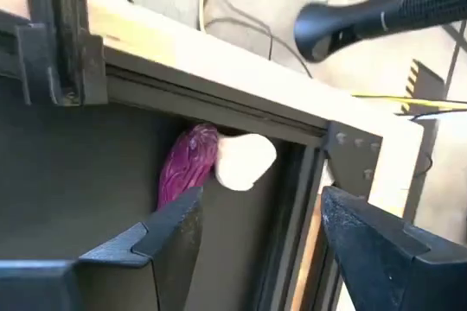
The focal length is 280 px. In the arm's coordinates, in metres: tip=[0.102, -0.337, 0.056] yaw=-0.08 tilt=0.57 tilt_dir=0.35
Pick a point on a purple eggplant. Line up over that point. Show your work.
Purple eggplant: pixel (184, 164)
Going straight down, the gripper lands at: (212, 178)
Error right in the image: about -0.015 m
Error up in the image: about 0.008 m
Image right, in the arm's axes = (cos(yaw), sin(yaw)) = (cos(-0.08), sin(-0.08)) = (0.997, -0.080)
Image up, in the arm's axes = (-sin(yaw), cos(yaw)) = (0.080, 0.997)
Move = error right * image right + error up * image up = -0.015 * (0.997, -0.080) + 0.008 * (0.080, 0.997) = (-0.014, 0.009) m
Target = tip + move = (0.102, -0.337) + (-0.014, 0.009) = (0.088, -0.328) m
Distance to move = sqrt((-0.014)^2 + 0.009^2) = 0.017 m
Lined up before moving (within 0.02 m)? 0.017 < 0.02, so yes
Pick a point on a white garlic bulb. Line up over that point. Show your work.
White garlic bulb: pixel (245, 160)
Going straight down, the gripper lands at: (212, 178)
Error right in the image: about 0.017 m
Error up in the image: about 0.009 m
Image right, in the arm's axes = (cos(yaw), sin(yaw)) = (cos(-0.08), sin(-0.08)) = (0.997, -0.080)
Image up, in the arm's axes = (-sin(yaw), cos(yaw)) = (0.080, 0.997)
Move = error right * image right + error up * image up = 0.017 * (0.997, -0.080) + 0.009 * (0.080, 0.997) = (0.018, 0.008) m
Target = tip + move = (0.102, -0.337) + (0.018, 0.008) = (0.120, -0.329) m
Distance to move = sqrt(0.018^2 + 0.008^2) = 0.01970 m
Lined up before moving (within 0.02 m)? 0.01970 < 0.02, so yes
